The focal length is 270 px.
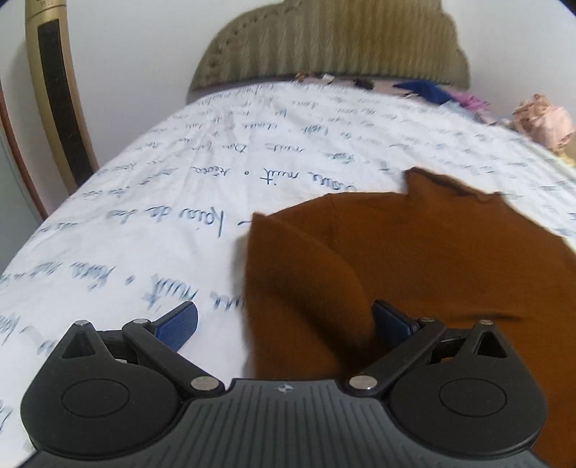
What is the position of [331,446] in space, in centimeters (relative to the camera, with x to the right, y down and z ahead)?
(0.9, 4.0, 4.0)

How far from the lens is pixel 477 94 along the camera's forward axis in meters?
1.55

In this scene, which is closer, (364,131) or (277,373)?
(277,373)

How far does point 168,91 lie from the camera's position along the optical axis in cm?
80.8

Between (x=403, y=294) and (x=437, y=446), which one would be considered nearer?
(x=437, y=446)

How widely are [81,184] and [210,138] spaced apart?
598 millimetres

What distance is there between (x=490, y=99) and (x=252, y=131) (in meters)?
2.22

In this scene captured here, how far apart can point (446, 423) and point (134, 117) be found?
3.531 ft

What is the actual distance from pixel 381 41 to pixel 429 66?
500 mm

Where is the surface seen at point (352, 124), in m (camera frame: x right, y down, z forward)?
(0.102, -0.179, 0.384)

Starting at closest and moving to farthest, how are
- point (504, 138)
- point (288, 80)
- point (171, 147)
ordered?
point (171, 147), point (504, 138), point (288, 80)

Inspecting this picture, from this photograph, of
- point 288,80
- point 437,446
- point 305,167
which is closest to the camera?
point 437,446

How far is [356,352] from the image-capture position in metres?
0.12

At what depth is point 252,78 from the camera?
899 millimetres

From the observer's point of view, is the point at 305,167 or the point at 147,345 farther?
the point at 305,167

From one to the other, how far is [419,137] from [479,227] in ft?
0.78

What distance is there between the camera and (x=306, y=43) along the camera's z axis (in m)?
0.89

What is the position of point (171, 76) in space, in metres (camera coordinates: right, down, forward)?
(-0.416, -0.585, 0.776)

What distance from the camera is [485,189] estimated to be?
29.9cm

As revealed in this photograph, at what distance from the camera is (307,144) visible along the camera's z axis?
12.41 inches

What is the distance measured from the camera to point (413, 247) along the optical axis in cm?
19.7

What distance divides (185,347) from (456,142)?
20.42 inches

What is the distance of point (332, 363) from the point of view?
0.12 meters
